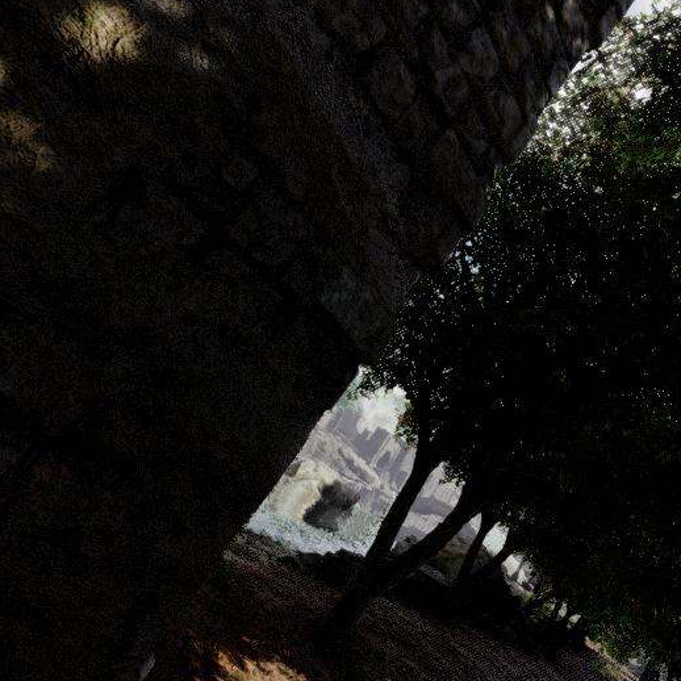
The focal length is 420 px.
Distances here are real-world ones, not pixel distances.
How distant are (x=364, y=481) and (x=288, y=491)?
32499 mm

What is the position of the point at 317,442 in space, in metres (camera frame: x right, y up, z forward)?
(-2.54, -12.32, 52.06)

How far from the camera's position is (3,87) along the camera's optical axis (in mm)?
1661

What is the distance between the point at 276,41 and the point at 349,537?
105 feet

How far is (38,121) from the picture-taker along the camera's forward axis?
1738 mm

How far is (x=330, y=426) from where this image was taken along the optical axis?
77.7 meters

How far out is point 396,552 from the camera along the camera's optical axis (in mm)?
22927

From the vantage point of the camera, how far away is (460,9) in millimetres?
2764

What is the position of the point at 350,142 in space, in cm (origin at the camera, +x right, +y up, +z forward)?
(7, 120, 251)

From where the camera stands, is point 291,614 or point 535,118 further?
point 291,614

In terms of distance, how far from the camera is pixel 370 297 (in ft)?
9.23

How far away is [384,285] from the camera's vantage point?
2.88 metres

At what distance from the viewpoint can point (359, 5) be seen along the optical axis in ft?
7.75

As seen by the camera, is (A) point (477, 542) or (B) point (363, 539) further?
(B) point (363, 539)

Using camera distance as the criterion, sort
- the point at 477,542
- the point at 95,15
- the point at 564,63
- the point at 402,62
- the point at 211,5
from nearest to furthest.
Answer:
the point at 95,15 → the point at 211,5 → the point at 402,62 → the point at 564,63 → the point at 477,542

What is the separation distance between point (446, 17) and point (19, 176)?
2689 mm

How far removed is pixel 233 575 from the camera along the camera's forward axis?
825 centimetres

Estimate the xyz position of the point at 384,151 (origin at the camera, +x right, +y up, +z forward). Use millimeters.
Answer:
(295, 1220, 2656)

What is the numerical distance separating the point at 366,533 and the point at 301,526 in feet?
35.9

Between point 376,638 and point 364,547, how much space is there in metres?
21.0

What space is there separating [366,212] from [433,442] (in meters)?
6.99

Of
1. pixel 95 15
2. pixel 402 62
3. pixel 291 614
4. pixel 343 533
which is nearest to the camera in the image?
pixel 95 15

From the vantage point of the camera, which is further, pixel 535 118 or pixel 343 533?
pixel 343 533
